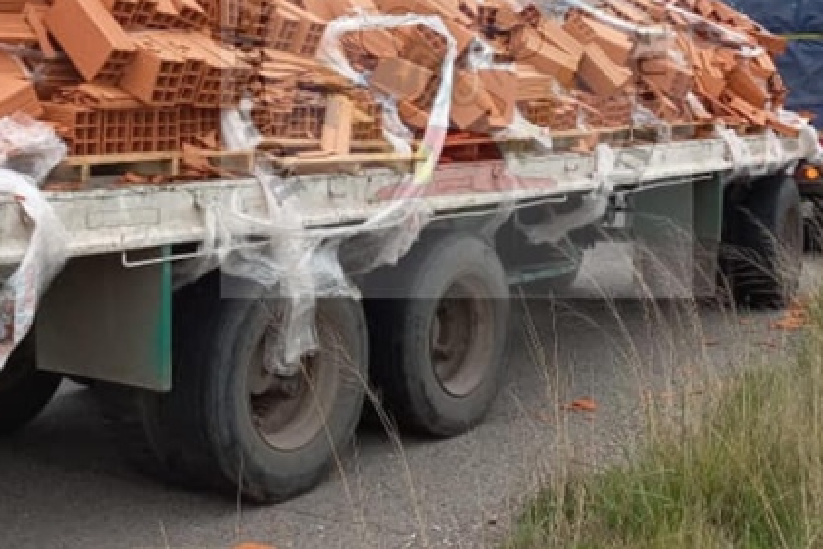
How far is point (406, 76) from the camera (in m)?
5.93
